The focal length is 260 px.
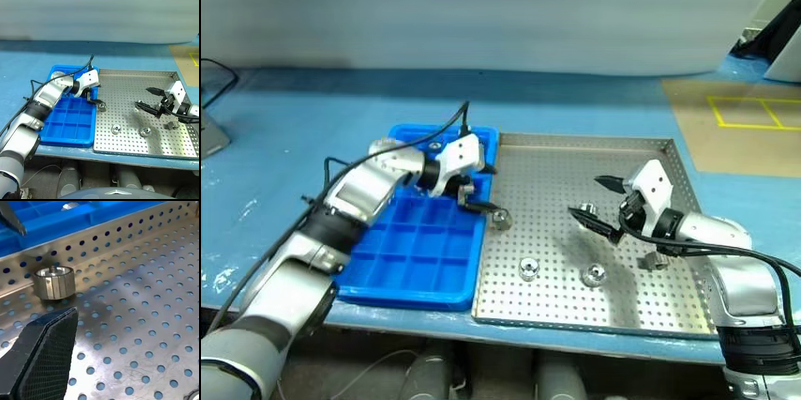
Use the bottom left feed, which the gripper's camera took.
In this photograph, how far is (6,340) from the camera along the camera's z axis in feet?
0.737

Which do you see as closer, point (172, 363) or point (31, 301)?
point (172, 363)

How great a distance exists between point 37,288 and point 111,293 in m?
0.066

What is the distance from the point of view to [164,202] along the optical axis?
11.44 inches

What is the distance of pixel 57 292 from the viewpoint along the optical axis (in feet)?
0.772

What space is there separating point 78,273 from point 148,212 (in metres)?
0.105

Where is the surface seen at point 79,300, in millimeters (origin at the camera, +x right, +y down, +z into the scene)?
(-18, 0, 249)

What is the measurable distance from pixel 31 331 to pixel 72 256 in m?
0.201

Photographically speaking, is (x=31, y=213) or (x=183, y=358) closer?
(x=183, y=358)

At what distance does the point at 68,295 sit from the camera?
239mm

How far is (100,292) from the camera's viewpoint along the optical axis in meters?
0.253

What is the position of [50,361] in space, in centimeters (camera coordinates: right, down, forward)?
(-1.3, 1.7, 7.6)

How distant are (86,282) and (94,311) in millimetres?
38

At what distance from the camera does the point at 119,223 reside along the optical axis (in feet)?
0.899

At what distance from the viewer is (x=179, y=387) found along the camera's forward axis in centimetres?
18.7

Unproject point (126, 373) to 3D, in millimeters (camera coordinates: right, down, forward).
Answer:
(20, 55, 197)

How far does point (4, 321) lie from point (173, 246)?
192mm

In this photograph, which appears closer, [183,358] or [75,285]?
[183,358]

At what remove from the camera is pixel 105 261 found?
284mm

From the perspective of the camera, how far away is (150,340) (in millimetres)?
214

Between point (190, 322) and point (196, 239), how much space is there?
0.126 m
